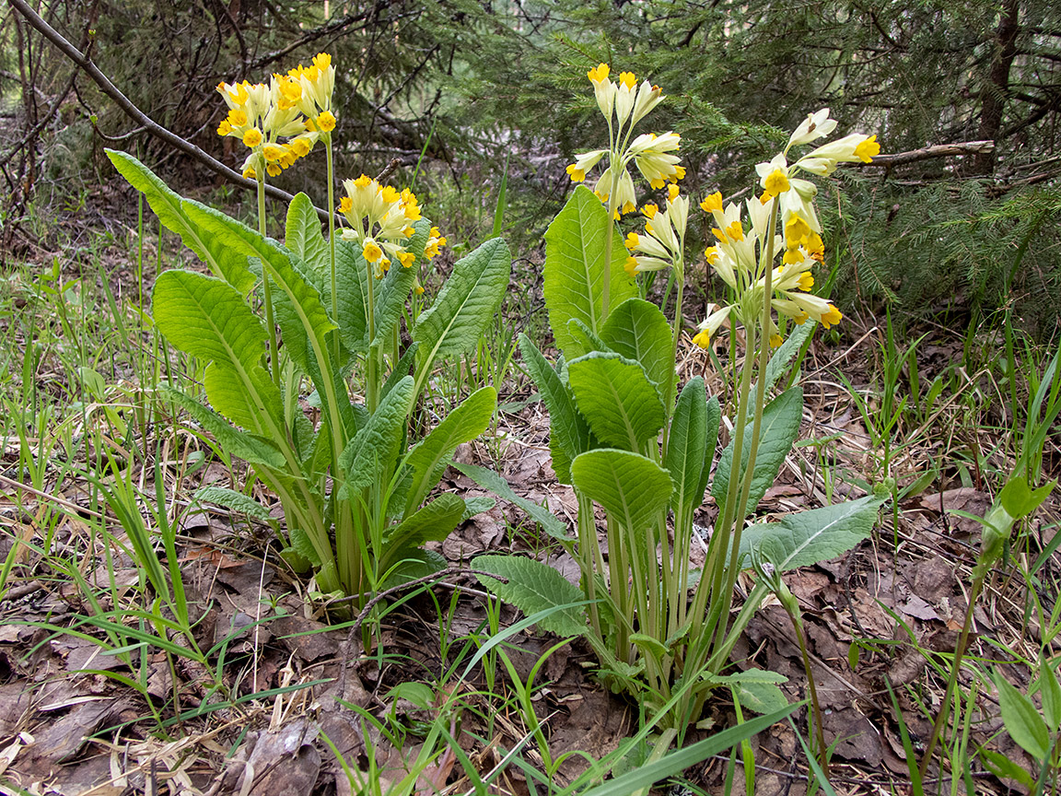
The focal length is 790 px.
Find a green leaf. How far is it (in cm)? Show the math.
Position in the image: (583, 266)
Endpoints: (577, 354), (585, 186)
Apparent size = √((585 − 577)² + (354 − 186)²) = 168 px
Actual size ≈ 7.0 cm
Depth = focal length × actual size / apparent size = 790 × 7.0 / 168 = 32.9 cm
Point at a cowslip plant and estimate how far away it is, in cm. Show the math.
Position in the image: (661, 420)
Endpoints: (650, 707), (661, 97)
Apparent size = √((661 − 650)² + (707 − 97)²) = 610 px
Actual size ≈ 23.9 cm
Depth = focal length × actual size / apparent size = 790 × 23.9 / 610 = 31.0 cm
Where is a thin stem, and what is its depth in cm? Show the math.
Position in the image: (756, 425)
Endpoints: (718, 644), (775, 202)
Apparent size = √((775 − 718)² + (644 − 202)²) = 446 px
Actual size ≈ 15.4 cm
Depth = focal length × actual size / apparent size = 790 × 15.4 / 446 = 27.3 cm
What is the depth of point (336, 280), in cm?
37.2
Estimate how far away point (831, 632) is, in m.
0.37
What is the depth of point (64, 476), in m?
0.42
